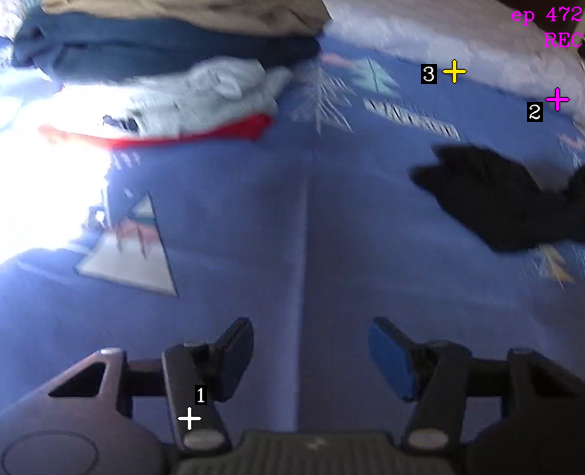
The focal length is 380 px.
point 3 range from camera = 719 millimeters
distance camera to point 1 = 67 millimeters
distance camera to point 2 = 729 millimeters
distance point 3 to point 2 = 309 millimeters
